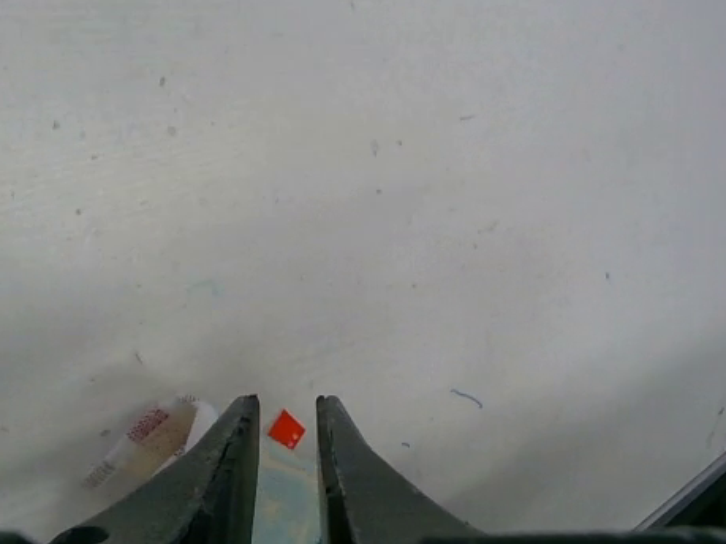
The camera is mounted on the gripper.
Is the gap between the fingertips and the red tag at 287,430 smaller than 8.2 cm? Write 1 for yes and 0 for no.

0

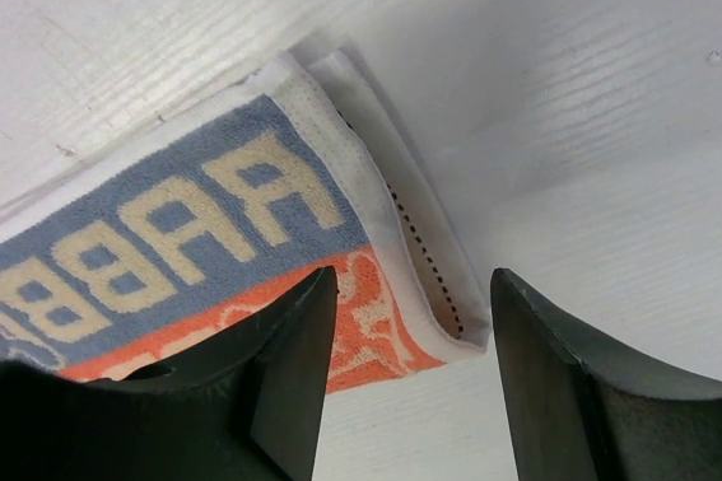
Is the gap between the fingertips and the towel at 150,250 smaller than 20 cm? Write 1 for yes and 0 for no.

1

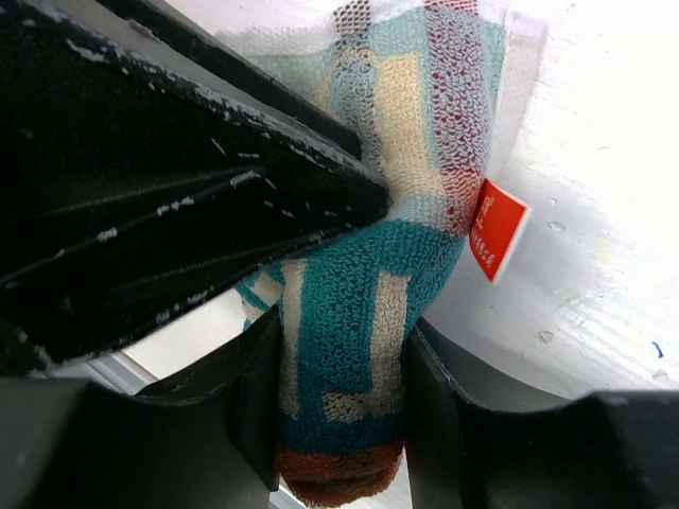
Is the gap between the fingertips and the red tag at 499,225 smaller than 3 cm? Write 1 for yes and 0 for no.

0

